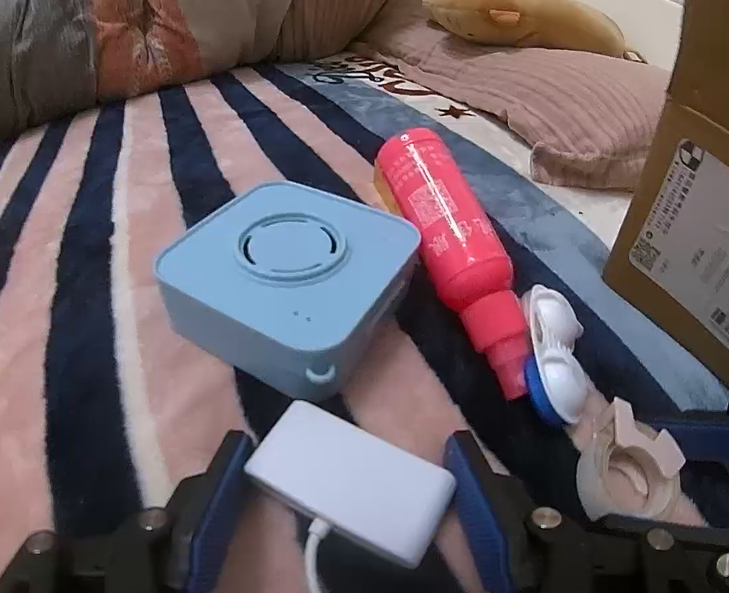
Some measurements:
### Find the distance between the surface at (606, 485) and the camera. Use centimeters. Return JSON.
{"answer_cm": 10.1}

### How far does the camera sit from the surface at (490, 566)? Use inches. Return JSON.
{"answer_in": 2.8}

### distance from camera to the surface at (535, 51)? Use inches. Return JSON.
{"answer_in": 13.8}

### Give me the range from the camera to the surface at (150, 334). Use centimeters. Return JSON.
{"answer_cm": 14.0}

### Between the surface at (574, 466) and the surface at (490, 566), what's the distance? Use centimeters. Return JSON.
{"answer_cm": 6.4}

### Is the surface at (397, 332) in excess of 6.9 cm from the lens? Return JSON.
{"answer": true}

